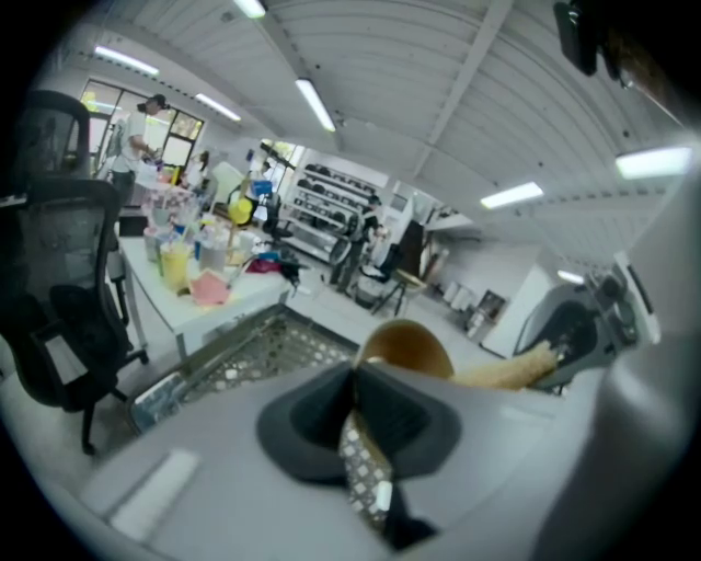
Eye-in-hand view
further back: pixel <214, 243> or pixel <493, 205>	pixel <493, 205>
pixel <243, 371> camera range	0.34 m
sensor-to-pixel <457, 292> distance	3.87 m
